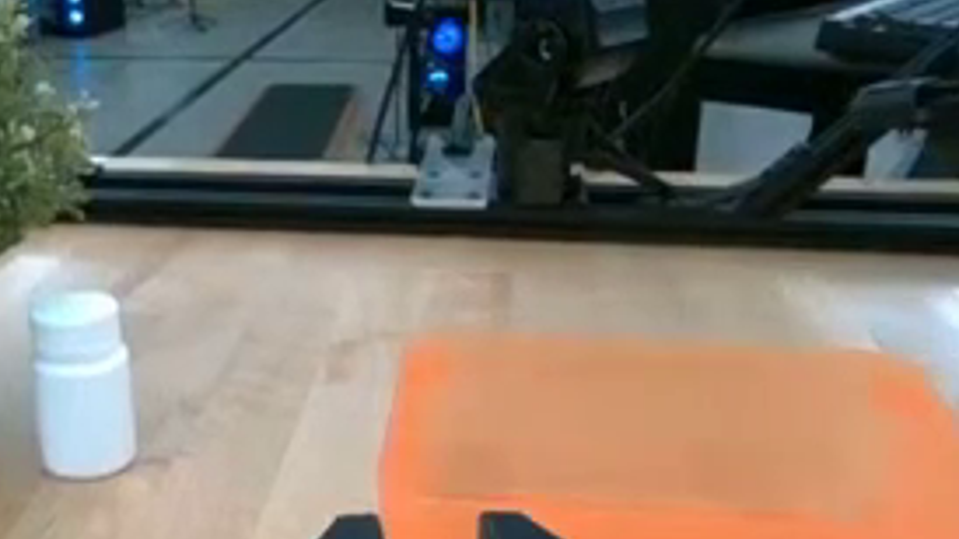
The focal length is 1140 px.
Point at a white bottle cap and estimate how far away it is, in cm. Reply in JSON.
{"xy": [78, 316], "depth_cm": 44.2}
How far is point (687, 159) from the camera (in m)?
1.078
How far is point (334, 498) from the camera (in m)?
0.447
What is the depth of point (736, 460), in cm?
42.4
